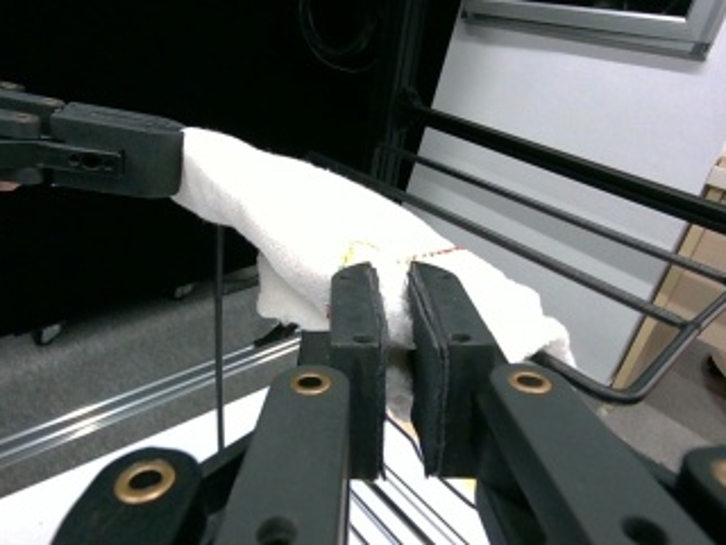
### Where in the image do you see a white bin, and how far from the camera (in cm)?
White bin not found

